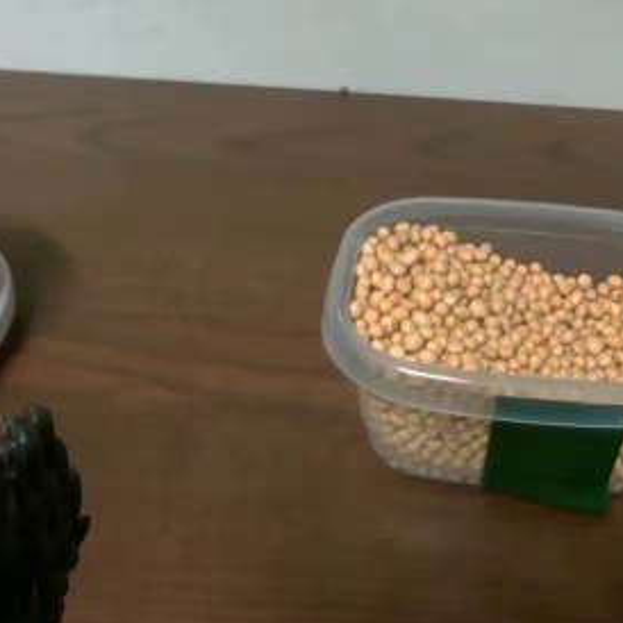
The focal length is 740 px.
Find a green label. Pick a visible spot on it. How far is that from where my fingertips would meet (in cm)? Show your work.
Where the fingertips would meet: at (421, 490), depth ≈ 9.5 cm
Green label: at (549, 460), depth ≈ 26.5 cm
Ahead = object depth − fingertip depth = 26.5 − 9.5 = 17.0 cm
Right of the fingertips ≈ 4.6 cm
Down from the fingertips ≈ 5.2 cm
Distance = √(ahead² + right² + down²) = √(17.0² + 4.6² + 5.2²) = 18.4 cm
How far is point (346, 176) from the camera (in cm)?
49.3
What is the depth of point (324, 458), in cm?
29.5
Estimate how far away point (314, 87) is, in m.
0.607
